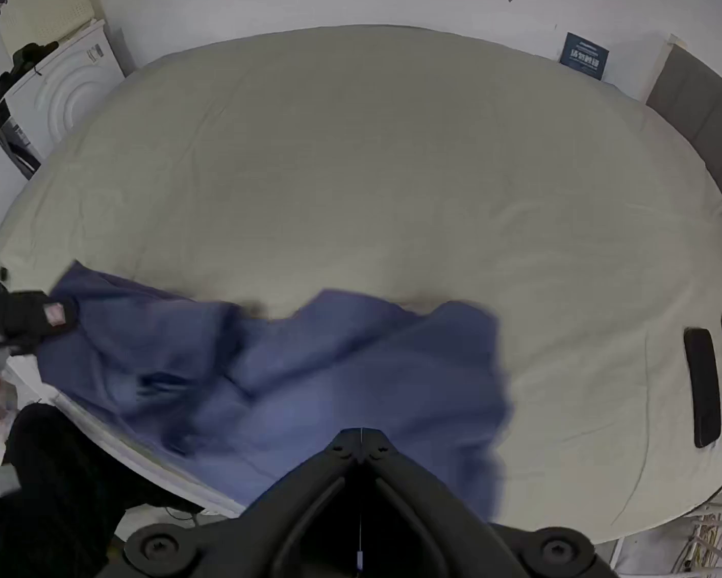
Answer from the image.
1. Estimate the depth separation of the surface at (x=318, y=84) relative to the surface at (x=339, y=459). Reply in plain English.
Around 13.7 inches deeper.
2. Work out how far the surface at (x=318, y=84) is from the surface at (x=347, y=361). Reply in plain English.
Close to 18.4 inches.
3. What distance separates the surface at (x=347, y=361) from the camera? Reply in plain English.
Estimated at 8.4 inches.
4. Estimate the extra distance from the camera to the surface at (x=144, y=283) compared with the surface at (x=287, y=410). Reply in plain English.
I'd say 2.2 inches.
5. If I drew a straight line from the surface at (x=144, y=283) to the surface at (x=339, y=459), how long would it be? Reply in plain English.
I'd say 11.6 inches.
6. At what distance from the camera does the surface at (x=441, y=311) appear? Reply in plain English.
I'd say 8.9 inches.
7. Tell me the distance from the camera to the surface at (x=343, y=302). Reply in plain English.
About 9.0 inches from the camera.
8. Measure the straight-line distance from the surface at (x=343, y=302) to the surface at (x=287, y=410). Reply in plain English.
They're about 3.7 inches apart.
